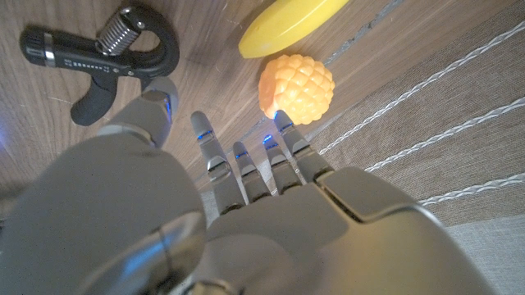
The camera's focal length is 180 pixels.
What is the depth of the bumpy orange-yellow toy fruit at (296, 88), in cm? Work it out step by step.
Physical size: about 9.3 cm
Edges: (260, 80), (331, 97)
Apparent size = sqrt((331 - 260)^2 + (97 - 80)^2) = 73 px
Depth = focal length * physical size / apparent size = 180 * 9.3 / 73 = 22.9 cm
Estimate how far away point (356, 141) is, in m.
0.507
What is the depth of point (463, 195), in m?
0.361
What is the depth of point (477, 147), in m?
0.344
